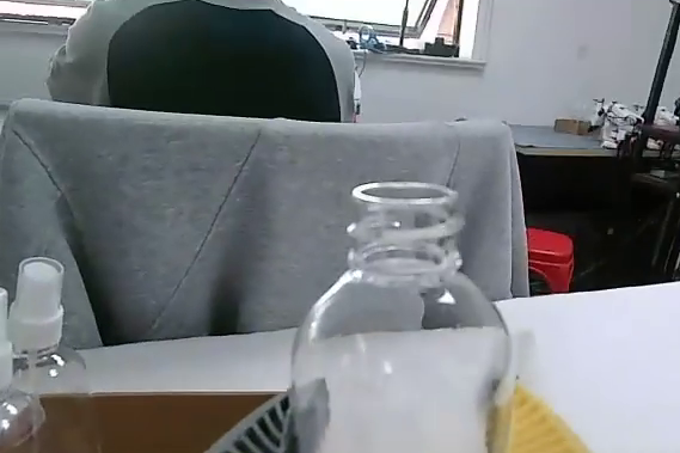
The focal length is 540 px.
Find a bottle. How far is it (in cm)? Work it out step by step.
Position in the image: (402, 349)
Endpoints: (293, 374), (503, 374)
Span in pixels = 503 − 293 = 210 px
Physical span ≈ 4.0 cm
Depth = focal length × physical span ÷ span in pixels = 540 × 4.0 ÷ 210 = 10.3 cm
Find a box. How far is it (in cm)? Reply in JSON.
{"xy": [155, 434], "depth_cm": 33.1}
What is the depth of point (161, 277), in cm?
46.8
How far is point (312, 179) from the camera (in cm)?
46.9
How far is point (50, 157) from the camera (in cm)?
41.6
